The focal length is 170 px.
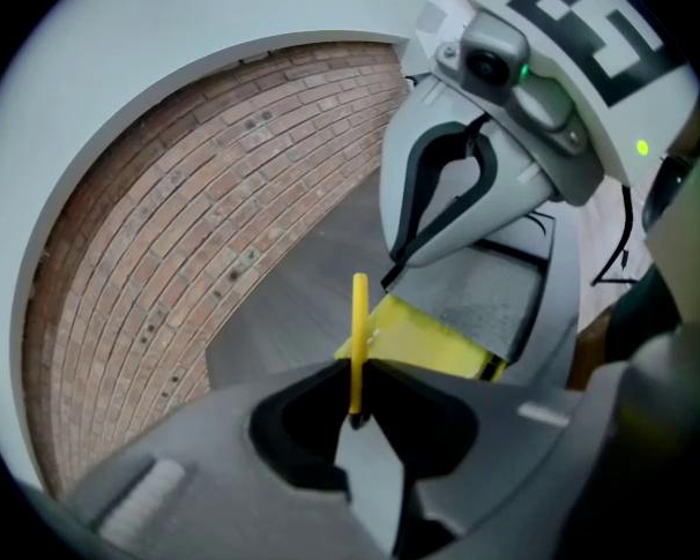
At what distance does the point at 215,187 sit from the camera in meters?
0.42

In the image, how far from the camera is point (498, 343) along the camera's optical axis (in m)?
0.16

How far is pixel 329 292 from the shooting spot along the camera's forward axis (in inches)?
16.63

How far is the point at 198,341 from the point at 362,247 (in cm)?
67.8

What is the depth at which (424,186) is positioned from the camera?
10.7cm

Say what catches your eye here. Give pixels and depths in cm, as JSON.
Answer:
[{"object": "grey panel", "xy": [488, 292], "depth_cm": 19.7}, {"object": "thin yellow stick", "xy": [358, 341], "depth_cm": 12.5}, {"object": "brick wall", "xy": [193, 237], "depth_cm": 42.8}]

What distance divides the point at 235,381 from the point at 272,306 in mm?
233

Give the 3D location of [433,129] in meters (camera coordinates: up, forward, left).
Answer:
(0.084, 0.074, -0.047)

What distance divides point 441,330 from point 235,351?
1.763 feet

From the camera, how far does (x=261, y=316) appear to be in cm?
48.6

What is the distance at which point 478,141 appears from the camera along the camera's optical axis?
0.213ft

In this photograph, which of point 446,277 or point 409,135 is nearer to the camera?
point 409,135

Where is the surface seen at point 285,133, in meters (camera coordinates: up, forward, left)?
(0.527, 0.493, 0.229)

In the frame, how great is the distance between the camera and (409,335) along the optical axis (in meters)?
0.27

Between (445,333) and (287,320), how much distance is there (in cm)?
36.0

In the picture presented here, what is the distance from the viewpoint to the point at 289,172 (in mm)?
558

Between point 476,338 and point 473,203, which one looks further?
point 476,338

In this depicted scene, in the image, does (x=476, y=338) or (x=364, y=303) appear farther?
(x=476, y=338)
